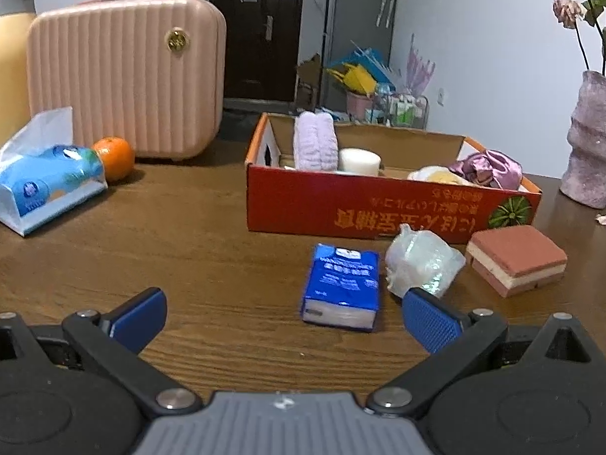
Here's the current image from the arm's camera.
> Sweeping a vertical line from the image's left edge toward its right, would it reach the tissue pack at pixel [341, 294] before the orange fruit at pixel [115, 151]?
no
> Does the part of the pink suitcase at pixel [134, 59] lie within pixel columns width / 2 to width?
no
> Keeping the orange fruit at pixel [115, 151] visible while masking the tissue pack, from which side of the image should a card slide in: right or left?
right
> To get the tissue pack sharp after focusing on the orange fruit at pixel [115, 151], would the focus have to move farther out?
no
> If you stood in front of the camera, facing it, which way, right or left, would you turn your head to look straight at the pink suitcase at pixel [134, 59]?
right
